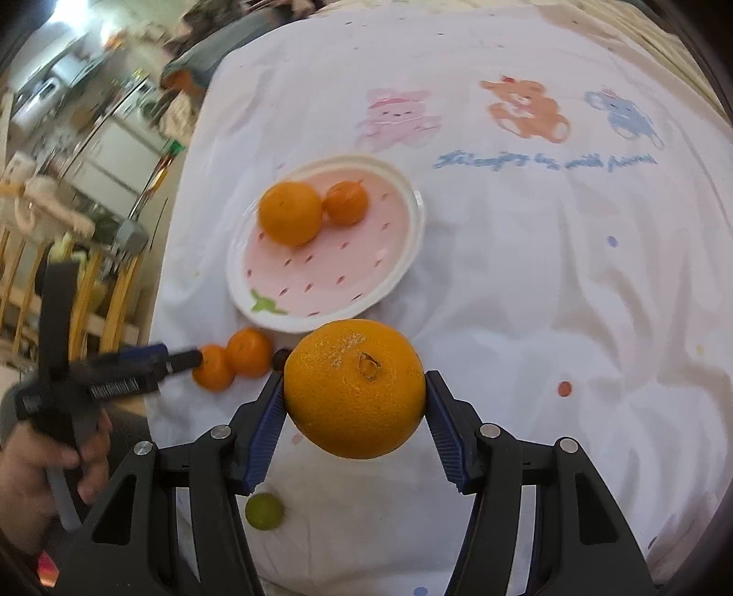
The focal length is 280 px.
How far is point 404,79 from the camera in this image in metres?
0.317

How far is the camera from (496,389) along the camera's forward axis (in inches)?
6.47

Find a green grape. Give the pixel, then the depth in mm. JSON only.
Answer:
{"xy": [265, 511], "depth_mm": 162}

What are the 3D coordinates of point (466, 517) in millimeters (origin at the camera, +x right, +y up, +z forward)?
(70, -134, 131)

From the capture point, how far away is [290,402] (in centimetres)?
10.5

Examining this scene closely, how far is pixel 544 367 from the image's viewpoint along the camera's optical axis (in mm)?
156

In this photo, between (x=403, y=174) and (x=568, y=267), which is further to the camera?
(x=403, y=174)

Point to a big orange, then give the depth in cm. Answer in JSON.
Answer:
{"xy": [290, 212], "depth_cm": 23.3}

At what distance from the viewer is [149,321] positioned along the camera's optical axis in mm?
1162

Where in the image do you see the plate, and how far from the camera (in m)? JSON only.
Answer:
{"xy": [403, 257], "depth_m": 0.215}

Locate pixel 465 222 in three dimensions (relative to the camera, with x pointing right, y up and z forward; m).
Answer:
(0.092, 0.069, 0.217)

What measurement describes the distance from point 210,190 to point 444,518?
0.434 m

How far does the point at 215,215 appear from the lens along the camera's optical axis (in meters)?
0.320

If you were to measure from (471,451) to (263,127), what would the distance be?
18.80 inches

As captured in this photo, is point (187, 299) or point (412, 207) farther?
point (187, 299)

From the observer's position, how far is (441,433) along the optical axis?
0.088 m

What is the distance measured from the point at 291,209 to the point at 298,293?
76 millimetres

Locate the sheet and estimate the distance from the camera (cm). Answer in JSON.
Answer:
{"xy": [527, 275], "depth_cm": 18.3}

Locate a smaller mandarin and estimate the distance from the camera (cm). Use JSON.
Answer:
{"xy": [346, 203], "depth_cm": 24.1}

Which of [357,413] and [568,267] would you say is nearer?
[357,413]

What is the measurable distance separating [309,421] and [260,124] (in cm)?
45.3

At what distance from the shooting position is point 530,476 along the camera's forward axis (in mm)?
62
